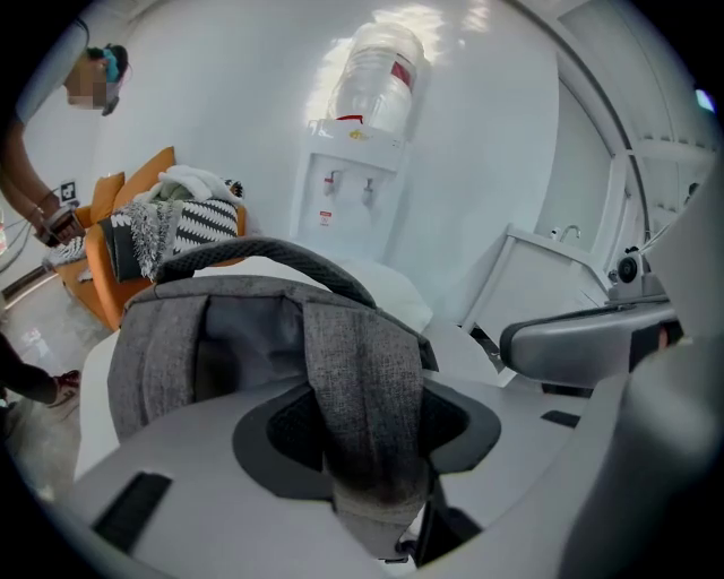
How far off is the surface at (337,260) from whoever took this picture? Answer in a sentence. It's about 0.378 metres away.
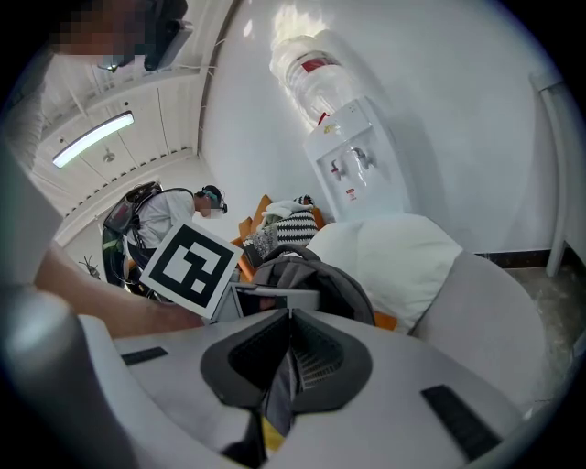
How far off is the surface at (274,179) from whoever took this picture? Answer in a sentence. It's about 1.229 metres away.
